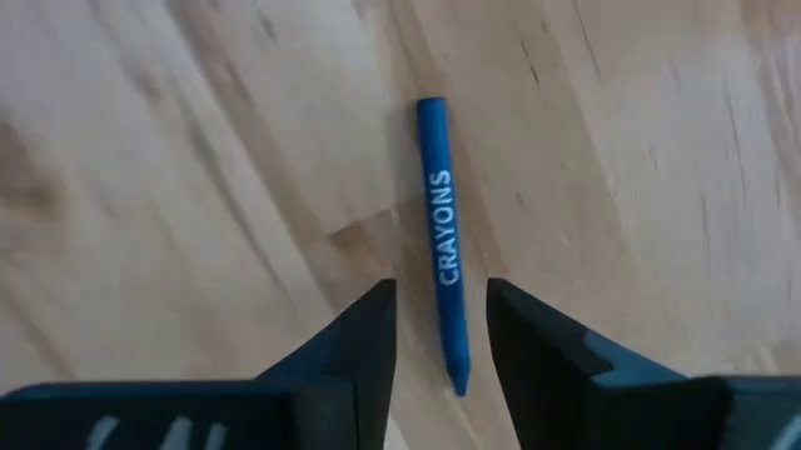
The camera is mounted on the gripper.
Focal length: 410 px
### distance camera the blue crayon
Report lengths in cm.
11.4 cm.

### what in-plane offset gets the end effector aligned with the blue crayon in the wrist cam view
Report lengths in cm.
You'd go 0.2 cm to the left and 0.2 cm up.

